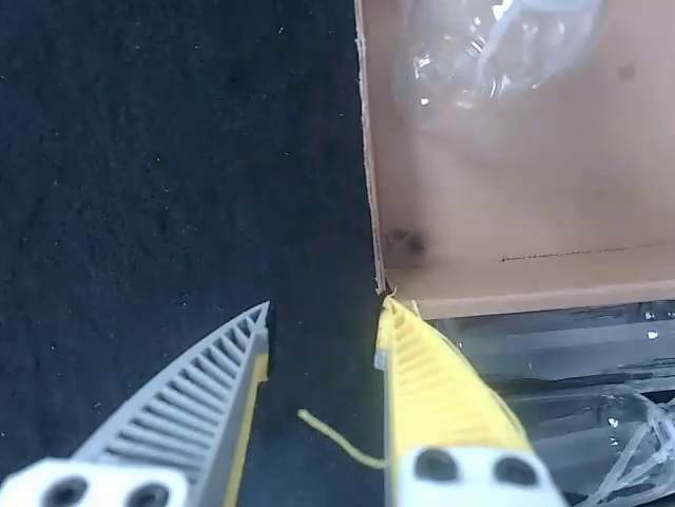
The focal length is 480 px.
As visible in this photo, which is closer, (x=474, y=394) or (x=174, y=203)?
(x=474, y=394)

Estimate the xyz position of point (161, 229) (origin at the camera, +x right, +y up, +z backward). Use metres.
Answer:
(-0.067, 0.007, -0.199)

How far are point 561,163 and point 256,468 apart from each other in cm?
17.9

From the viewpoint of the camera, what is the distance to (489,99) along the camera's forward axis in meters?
0.189

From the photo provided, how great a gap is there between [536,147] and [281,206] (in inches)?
4.09

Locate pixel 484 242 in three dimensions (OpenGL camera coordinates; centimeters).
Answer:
(6.4, 0.2, -19.4)

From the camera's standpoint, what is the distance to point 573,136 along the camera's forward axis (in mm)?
189

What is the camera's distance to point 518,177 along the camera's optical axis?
19.1 centimetres

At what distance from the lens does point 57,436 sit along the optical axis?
21.0cm

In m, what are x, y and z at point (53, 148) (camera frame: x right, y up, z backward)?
(-0.111, 0.040, -0.197)

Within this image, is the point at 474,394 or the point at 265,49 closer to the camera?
the point at 474,394

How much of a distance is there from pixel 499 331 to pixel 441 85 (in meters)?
0.101

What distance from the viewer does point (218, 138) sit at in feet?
0.633

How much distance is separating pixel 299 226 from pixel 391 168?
4.5 centimetres

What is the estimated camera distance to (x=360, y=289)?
19.7 cm

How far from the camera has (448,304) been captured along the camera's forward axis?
155 mm

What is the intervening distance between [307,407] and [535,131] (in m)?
0.145

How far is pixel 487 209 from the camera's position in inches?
7.57

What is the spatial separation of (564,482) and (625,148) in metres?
0.138

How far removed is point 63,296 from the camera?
203mm
